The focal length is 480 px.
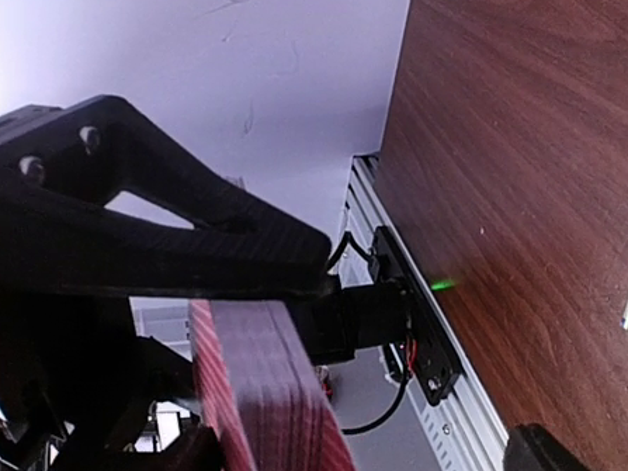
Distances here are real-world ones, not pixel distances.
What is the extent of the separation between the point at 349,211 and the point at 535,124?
14.94 inches

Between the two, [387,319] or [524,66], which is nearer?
[524,66]

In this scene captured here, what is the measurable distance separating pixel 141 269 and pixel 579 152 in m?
0.242

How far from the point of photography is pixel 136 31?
0.443 m

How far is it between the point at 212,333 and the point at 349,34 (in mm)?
458

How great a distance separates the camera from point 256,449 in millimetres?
66

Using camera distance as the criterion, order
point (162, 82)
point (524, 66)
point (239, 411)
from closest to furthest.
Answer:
point (239, 411) < point (524, 66) < point (162, 82)

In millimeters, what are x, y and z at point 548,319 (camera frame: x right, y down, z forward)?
(147, 56, 274)

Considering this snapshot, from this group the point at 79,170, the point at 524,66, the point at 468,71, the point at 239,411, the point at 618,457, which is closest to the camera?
the point at 239,411

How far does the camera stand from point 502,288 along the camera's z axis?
0.323 meters

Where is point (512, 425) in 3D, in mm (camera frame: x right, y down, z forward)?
(144, 144, 315)

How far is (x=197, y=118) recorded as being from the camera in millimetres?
525

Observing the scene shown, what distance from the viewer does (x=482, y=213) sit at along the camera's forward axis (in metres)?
0.340

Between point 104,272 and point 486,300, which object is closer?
point 104,272

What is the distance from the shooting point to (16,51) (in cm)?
42.5

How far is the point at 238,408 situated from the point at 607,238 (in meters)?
0.229

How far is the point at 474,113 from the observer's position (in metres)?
0.337

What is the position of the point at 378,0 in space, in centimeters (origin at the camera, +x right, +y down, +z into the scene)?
(6.4, -24.2, 44.9)

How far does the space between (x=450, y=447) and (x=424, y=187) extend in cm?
24.6

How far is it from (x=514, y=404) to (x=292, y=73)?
395mm

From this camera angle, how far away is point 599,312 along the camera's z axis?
0.230 metres

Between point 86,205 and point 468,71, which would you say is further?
point 468,71

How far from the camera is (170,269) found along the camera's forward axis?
82 mm
